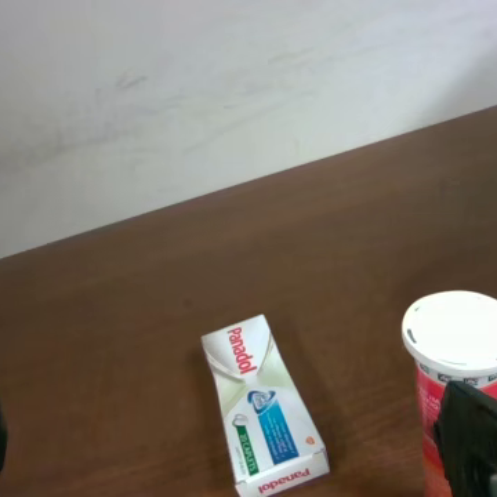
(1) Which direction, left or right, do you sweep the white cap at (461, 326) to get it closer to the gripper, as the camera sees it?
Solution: left
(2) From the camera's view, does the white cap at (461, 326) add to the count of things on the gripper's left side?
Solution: no
